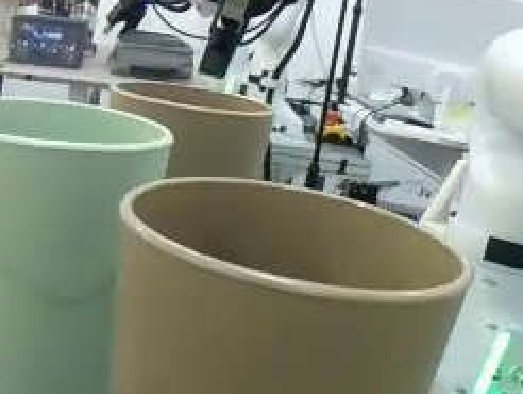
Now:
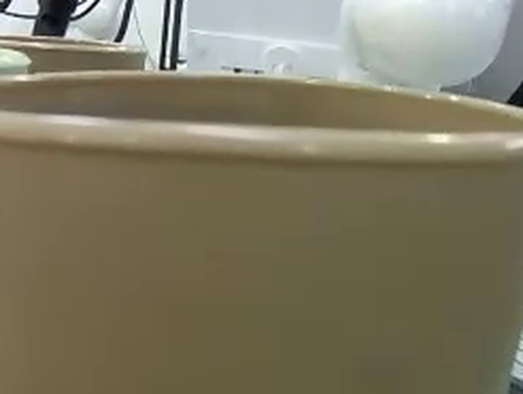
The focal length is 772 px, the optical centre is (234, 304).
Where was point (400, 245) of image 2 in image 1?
[277, 305]
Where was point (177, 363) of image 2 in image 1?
[185, 341]
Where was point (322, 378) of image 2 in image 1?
[243, 356]
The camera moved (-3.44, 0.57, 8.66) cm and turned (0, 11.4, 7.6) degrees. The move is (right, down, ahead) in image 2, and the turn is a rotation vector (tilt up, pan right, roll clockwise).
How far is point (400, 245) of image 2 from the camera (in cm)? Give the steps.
Same point in image 1: (277, 305)
Lens distortion: small
Corrected for the turn = (277, 305) rotated by (0, -11.4, -7.6) degrees = (123, 310)
Parallax in x = 123 - 400 = -277 px
Pixels from centre = 123 - 234 = -111 px
Depth = (focal length · move right - pixels from centre · move ahead) / parallax = (772 · (-3.44) - (-111) · 8.66) / (-277) = (-2655.68 - (-961.26)) / (-277) = -1694.42 / (-277) = 6.1 cm
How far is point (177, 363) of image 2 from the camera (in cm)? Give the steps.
Same point in image 1: (185, 341)
Lens distortion: small
Corrected for the turn = (185, 341) rotated by (0, -11.4, -7.6) degrees = (33, 359)
Parallax in x = 33 - 177 = -144 px
Pixels from centre = 33 - 234 = -201 px
Depth = (focal length · move right - pixels from centre · move ahead) / parallax = (772 · (-3.44) - (-201) · 8.66) / (-144) = (-2655.68 - (-1740.66)) / (-144) = -915.02 / (-144) = 6.4 cm
